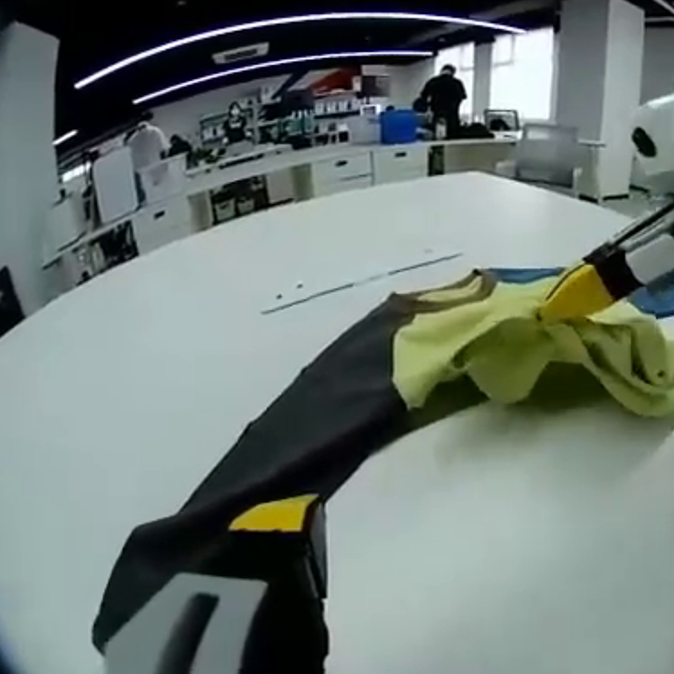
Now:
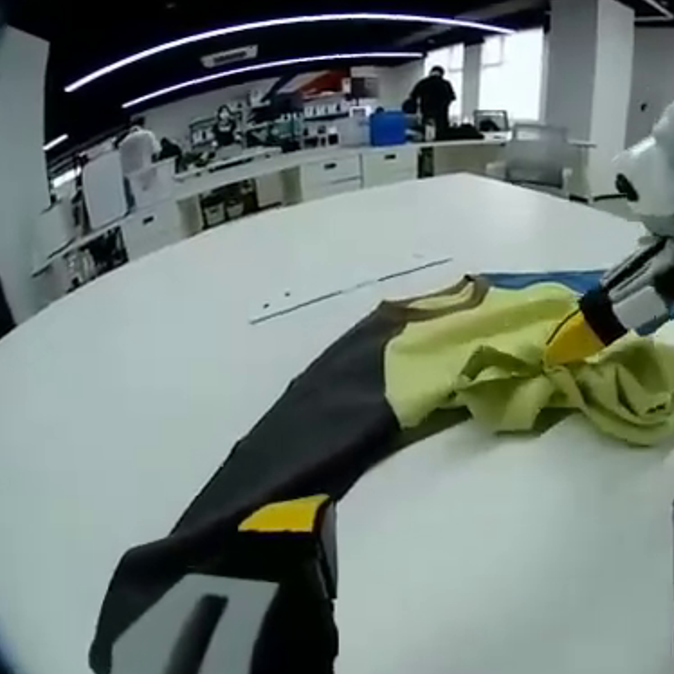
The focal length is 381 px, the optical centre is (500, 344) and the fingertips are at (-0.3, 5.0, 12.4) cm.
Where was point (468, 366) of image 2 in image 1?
[474, 344]
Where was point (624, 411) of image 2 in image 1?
[635, 379]
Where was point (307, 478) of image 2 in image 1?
[316, 456]
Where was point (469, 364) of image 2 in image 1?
[475, 342]
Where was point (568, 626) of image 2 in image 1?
[572, 608]
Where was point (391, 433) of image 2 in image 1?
[397, 415]
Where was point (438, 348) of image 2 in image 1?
[447, 337]
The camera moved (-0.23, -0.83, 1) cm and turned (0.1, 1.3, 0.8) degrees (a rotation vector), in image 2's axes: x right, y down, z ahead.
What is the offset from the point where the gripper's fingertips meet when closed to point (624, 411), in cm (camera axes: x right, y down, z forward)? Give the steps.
In image 1: (635, 379)
Lens distortion: too large to triangulate
Estimated depth ≈ 25.5 cm
Right of the camera ≈ 8.7 cm
Down from the camera ≈ 4.8 cm
From the fingertips = (right, down, depth) - fingertips = (8.7, 4.8, 25.5) - (-0.3, 5.0, 12.4) = (9.0, -0.2, 13.1) cm
Is that point where the fingertips would close? no
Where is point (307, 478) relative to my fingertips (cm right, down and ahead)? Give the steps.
In image 1: (316, 456)
Lens distortion: too large to triangulate
Estimated depth ≈ 21.9 cm
Right of the camera ≈ -12.9 cm
Down from the camera ≈ 9.0 cm
From the fingertips = (right, down, depth) - fingertips = (-12.9, 9.0, 21.9) - (-0.3, 5.0, 12.4) = (-12.6, 4.0, 9.5) cm
Is that point where the fingertips would close? no
